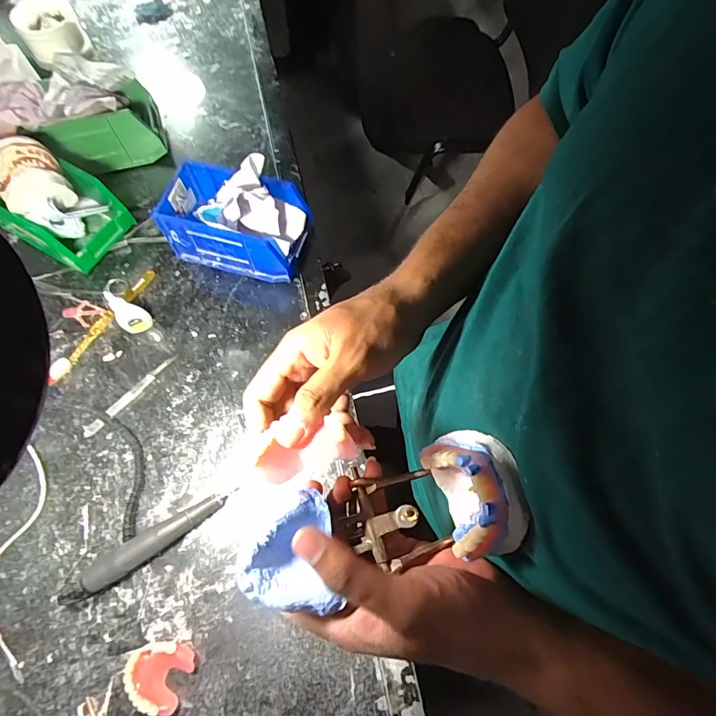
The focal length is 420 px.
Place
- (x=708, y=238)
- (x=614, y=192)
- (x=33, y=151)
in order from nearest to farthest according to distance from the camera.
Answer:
(x=708, y=238)
(x=614, y=192)
(x=33, y=151)

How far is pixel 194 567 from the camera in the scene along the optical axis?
44.9cm

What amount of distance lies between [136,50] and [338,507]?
0.89 metres

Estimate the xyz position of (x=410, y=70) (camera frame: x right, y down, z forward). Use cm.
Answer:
(14.4, -79.3, 117.0)

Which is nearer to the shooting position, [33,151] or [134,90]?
[33,151]

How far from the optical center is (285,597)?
0.740 feet

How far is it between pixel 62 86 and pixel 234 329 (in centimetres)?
38.2

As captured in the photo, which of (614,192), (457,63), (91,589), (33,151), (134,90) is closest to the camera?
(614,192)

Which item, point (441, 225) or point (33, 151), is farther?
point (33, 151)

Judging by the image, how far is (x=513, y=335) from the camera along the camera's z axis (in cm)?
22.8

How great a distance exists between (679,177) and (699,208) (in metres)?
0.01

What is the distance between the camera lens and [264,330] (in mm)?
553

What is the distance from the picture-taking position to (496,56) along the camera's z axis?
127.0 cm

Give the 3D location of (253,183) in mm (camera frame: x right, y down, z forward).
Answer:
(-131, -219, 532)

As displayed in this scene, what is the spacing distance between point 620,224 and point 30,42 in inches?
36.85

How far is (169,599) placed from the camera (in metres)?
0.44

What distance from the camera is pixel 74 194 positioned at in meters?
0.52

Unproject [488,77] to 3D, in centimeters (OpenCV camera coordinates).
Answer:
(39.3, -84.6, 127.6)

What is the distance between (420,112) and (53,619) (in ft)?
4.49

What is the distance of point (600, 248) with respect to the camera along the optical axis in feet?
0.55

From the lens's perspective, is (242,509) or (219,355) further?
(219,355)

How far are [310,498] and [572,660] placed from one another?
15.7 centimetres

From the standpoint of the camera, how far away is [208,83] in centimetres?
71.4
